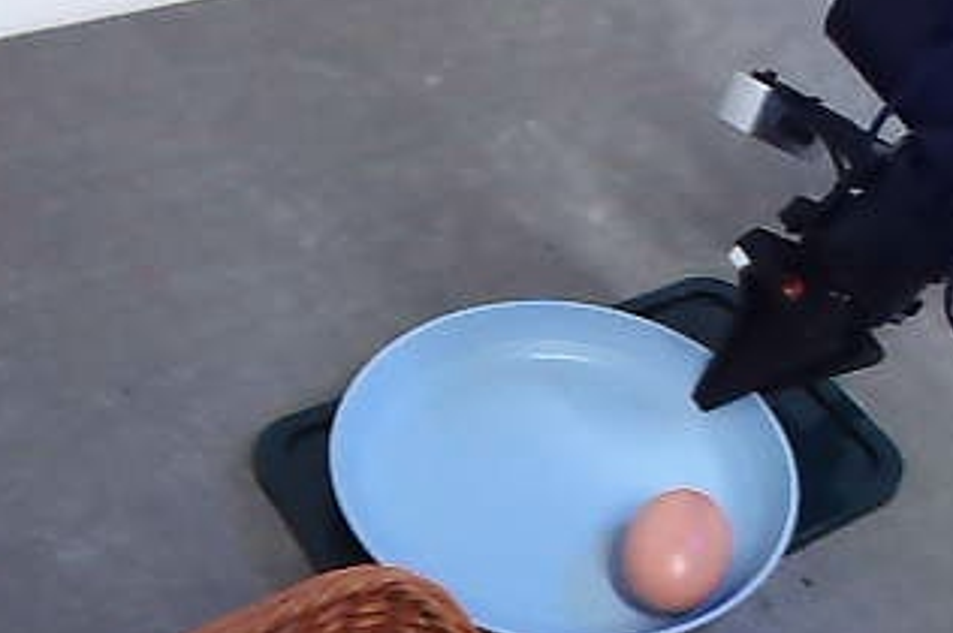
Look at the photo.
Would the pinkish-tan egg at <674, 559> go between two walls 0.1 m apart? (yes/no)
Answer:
Yes
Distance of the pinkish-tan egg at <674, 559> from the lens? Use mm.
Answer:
560 mm
